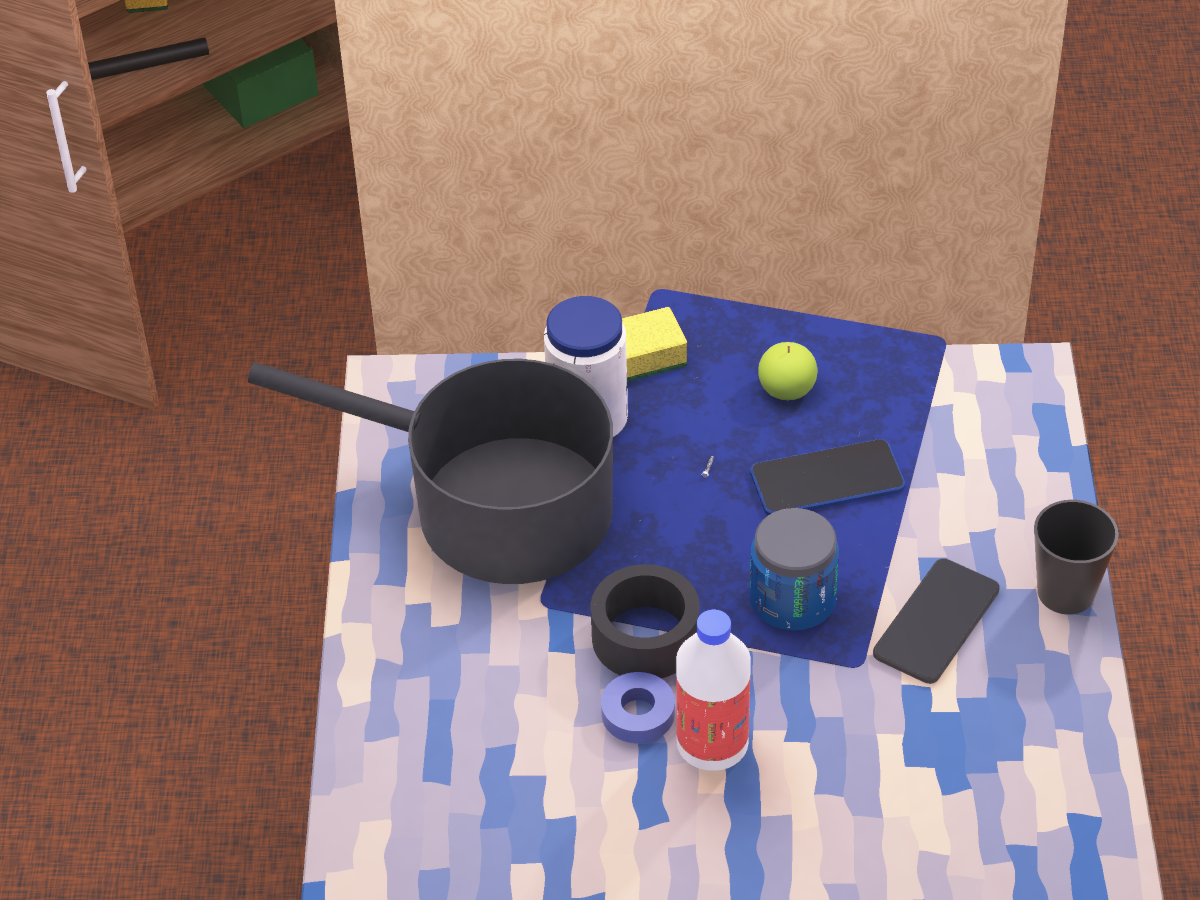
How far from the bottle at pixel (713,695) is the phone at pixel (828,477)? Use meters. A rough figure will do.
0.4 m.
How far from the sponge at pixel (654,344) is the pot at pixel (497,462)? Use meters. A rough figure will do.
0.2 m.
How far from the point at (798,543) is the point at (198,866)? Use meters. A rough figure will do.
1.0 m.
How far from the point at (531,33) is the point at (475,341)? Use meters. A rough figure will do.
0.5 m.
How far from the point at (502,346) is the point at (501,430)? Use meters. A rough figure will do.
0.5 m.
Identify the one closer to the camera: the point at (198,866) or the pot at pixel (497,462).
The pot at pixel (497,462).
How far away from the viewer does the phone at pixel (828,477) sit? Use meters. A rough figure will do.
2.7 m.
